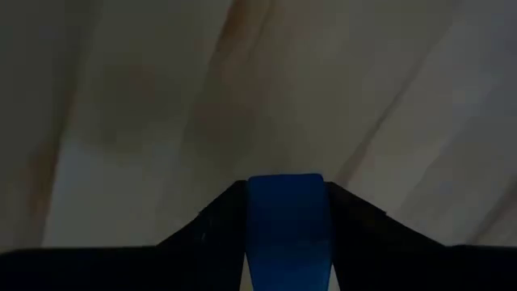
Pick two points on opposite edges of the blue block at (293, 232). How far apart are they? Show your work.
Real size ≈ 2.8 cm
Endpoints: (245, 232), (334, 232)
Size in pixels = 334 - 245 = 89 px
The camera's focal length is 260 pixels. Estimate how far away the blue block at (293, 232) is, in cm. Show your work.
Depth = focal length × real size / size in pixels = 260 × 2.8 / 89 = 8.2 cm
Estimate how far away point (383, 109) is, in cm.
13.0
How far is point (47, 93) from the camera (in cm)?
10.1
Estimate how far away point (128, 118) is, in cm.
11.0
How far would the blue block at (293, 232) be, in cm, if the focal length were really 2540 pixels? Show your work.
Depth = focal length × real size / size in pixels = 2540 × 2.8 / 89 = 79.9 cm
